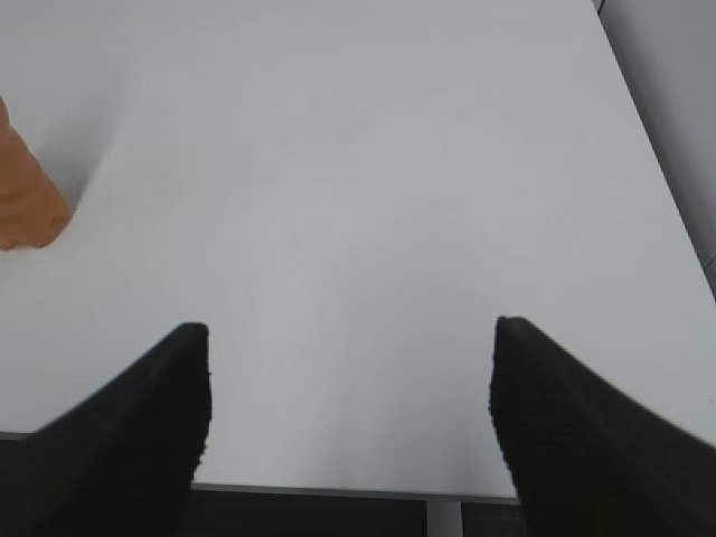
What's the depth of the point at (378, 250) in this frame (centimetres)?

roughly 42.4 centimetres

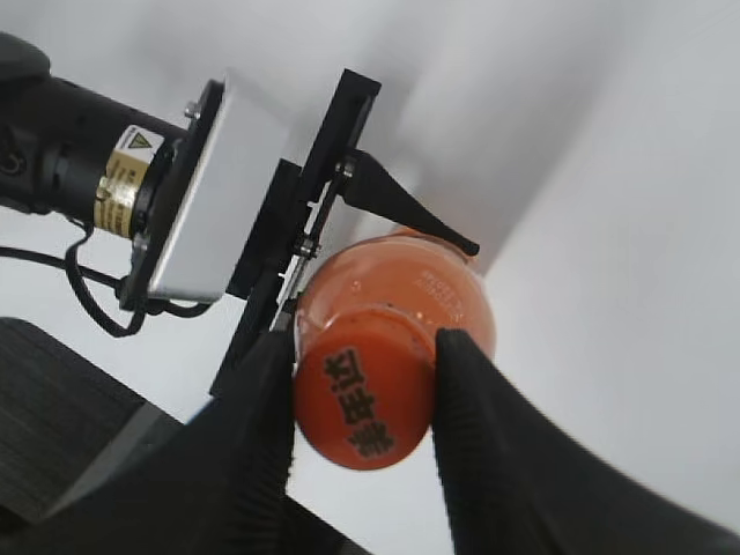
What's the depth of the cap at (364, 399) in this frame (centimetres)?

roughly 11.2 centimetres

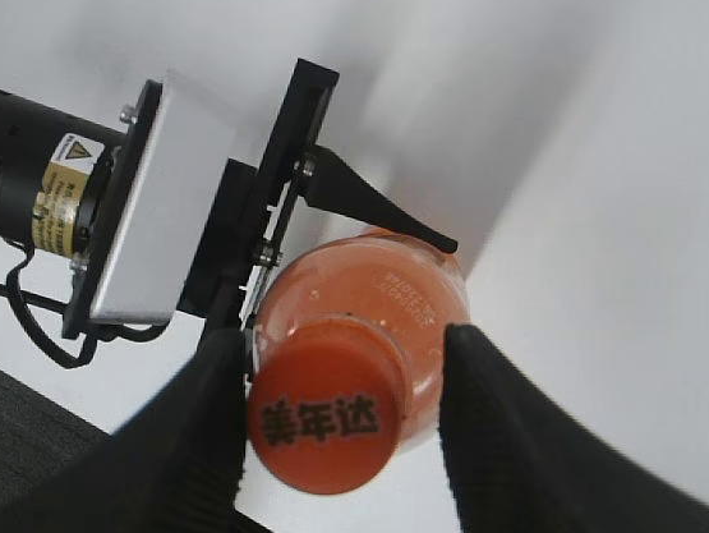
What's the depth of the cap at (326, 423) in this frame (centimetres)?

roughly 11.5 centimetres

